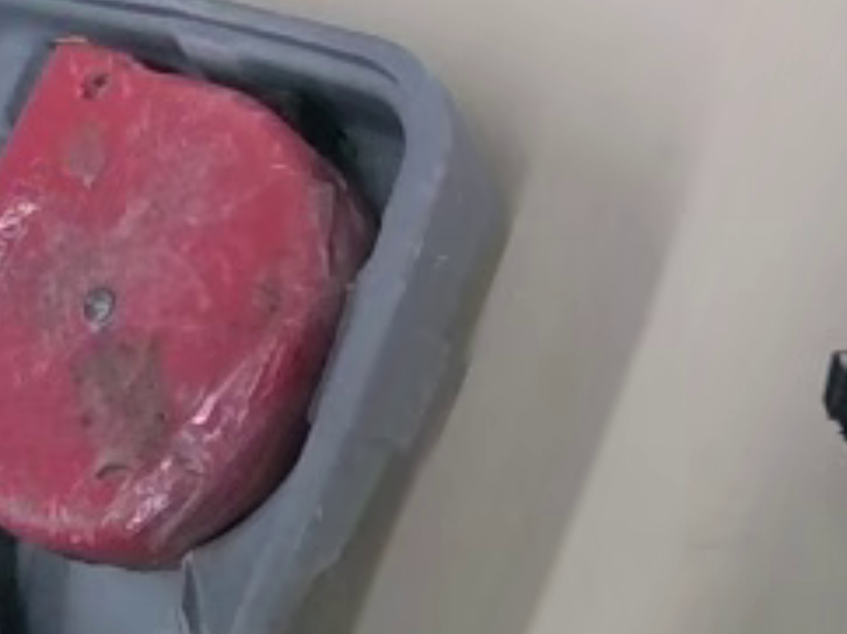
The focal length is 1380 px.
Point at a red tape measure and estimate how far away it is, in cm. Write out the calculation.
Location: (138, 309)
Edge pixels: (52, 552), (215, 82)
Size in pixels = √((215 − 52)² + (552 − 82)²) = 497 px
Physical size ≈ 5.8 cm
Depth = focal length × physical size / size in pixels = 1380 × 5.8 / 497 = 16.1 cm
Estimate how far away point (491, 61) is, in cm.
17.0
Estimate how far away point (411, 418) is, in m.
0.152
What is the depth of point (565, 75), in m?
0.165
